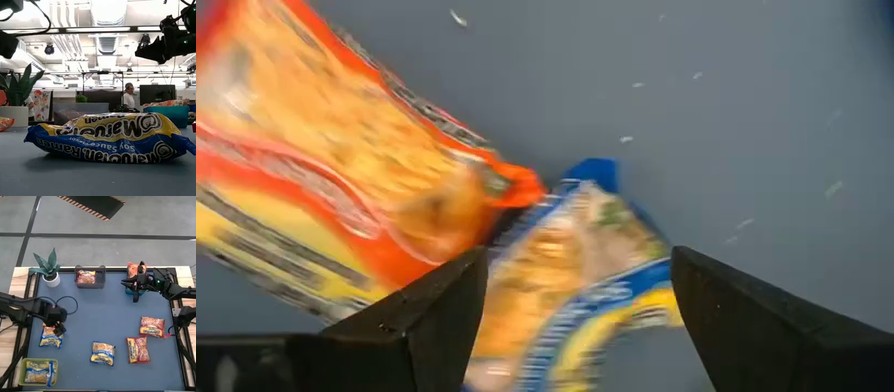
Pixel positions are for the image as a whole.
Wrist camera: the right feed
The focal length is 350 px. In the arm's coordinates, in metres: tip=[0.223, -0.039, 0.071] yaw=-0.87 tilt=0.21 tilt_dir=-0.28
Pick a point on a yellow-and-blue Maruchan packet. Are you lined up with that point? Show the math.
Yellow-and-blue Maruchan packet: pixel (578, 250)
Going straight down, the gripper lands at: (557, 227)
Offset right in the image ≈ 0.009 m
Offset up in the image ≈ -0.011 m
Image right, in the arm's axes = (cos(yaw), sin(yaw)) = (cos(-0.87), sin(-0.87)) = (0.645, -0.764)
Image up, in the arm's axes = (-sin(yaw), cos(yaw)) = (0.764, 0.645)
Move = offset right × image right + offset up × image up = 0.009 × (0.645, -0.764) + (-0.011) × (0.764, 0.645) = (-0.003, -0.014) m
Target = tip + move = (0.223, -0.039) + (-0.003, -0.014) = (0.220, -0.053) m
Distance to move = √((-0.003)² + (-0.014)²) = 0.014 m
Lined up (within 0.02 m)? 0.014 < 0.02, so yes
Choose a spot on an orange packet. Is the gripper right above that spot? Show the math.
Orange packet: pixel (338, 163)
Going straight down, the gripper lands at: (557, 227)
Offset right in the image ≈ -0.078 m
Offset up in the image ≈ 0.028 m
Image right, in the arm's axes = (cos(yaw), sin(yaw)) = (cos(-0.87), sin(-0.87)) = (0.645, -0.764)
Image up, in the arm's axes = (-sin(yaw), cos(yaw)) = (0.764, 0.645)
Move = offset right × image right + offset up × image up = -0.078 × (0.645, -0.764) + 0.028 × (0.764, 0.645) = (-0.029, 0.078) m
Target = tip + move = (0.223, -0.039) + (-0.029, 0.078) = (0.194, 0.039) m
Distance to move = √((-0.029)² + 0.078²) = 0.083 m
Lined up (within 0.02 m)? 0.083 ≥ 0.02, so no
